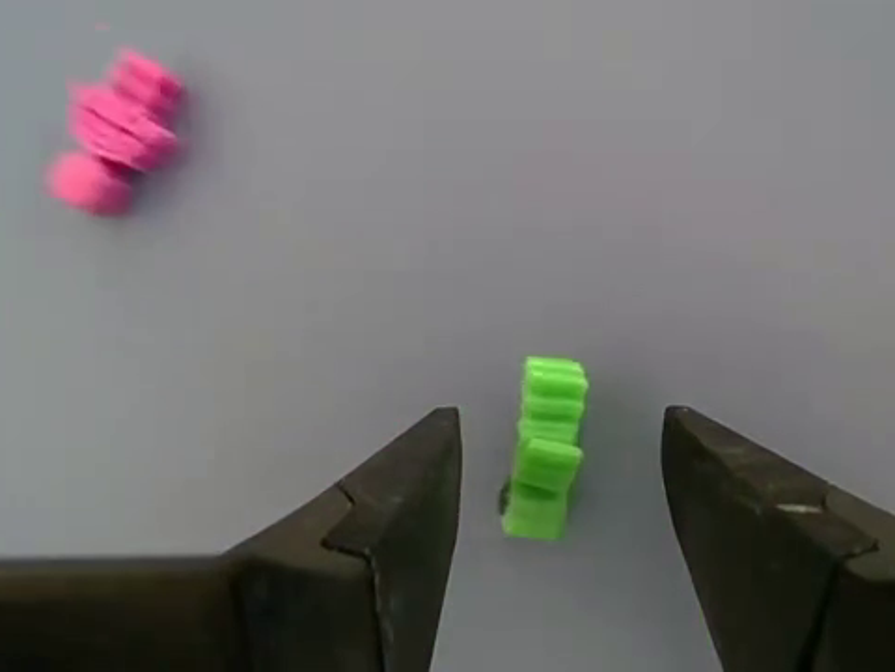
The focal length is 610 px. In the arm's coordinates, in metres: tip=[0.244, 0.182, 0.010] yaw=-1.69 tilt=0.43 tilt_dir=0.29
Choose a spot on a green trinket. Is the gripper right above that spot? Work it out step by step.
Green trinket: pixel (547, 448)
Where the gripper would land: (570, 440)
Offset right in the picture ≈ -0.004 m
Offset up in the picture ≈ -0.001 m
Picture right, in the arm's axes = (cos(yaw), sin(yaw)) = (cos(-1.69), sin(-1.69)) = (-0.119, -0.993)
Picture up, in the arm's axes = (-sin(yaw), cos(yaw)) = (0.993, -0.119)
Move = offset right × picture right + offset up × picture up = -0.004 × (-0.119, -0.993) + (-0.001) × (0.993, -0.119) = (-0.001, 0.004) m
New position = tip + move = (0.244, 0.182) + (-0.001, 0.004) = (0.243, 0.186) m
Distance to move = √((-0.001)² + 0.004²) = 0.004 m
Lined up (within 0.02 m)? 0.004 < 0.02, so yes
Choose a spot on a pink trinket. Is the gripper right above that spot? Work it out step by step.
Pink trinket: pixel (112, 129)
Where the gripper would land: (570, 440)
Offset right in the picture ≈ -0.093 m
Offset up in the picture ≈ 0.060 m
Picture right, in the arm's axes = (cos(yaw), sin(yaw)) = (cos(-1.69), sin(-1.69)) = (-0.119, -0.993)
Picture up, in the arm's axes = (-sin(yaw), cos(yaw)) = (0.993, -0.119)
Move = offset right × picture right + offset up × picture up = -0.093 × (-0.119, -0.993) + 0.060 × (0.993, -0.119) = (0.071, 0.085) m
New position = tip + move = (0.244, 0.182) + (0.071, 0.085) = (0.315, 0.267) m
Distance to move = √(0.071² + 0.085²) = 0.111 m
Lined up (within 0.02 m)? 0.111 ≥ 0.02, so no
